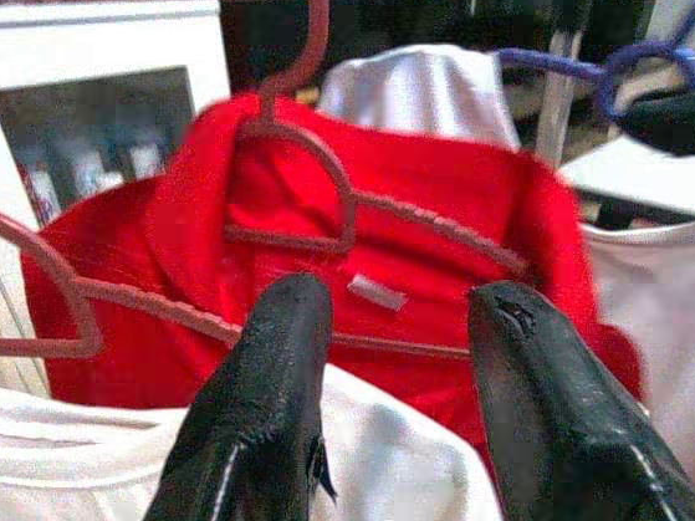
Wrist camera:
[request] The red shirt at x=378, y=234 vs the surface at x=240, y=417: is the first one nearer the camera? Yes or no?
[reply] No.
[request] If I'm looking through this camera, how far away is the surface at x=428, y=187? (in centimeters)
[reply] 23.9 centimeters.
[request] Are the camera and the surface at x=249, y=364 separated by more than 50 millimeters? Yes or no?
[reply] Yes.
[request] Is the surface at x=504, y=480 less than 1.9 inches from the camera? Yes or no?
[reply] No.
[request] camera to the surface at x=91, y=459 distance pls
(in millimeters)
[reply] 178 millimeters.
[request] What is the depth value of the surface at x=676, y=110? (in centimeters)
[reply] 22.2 centimeters.
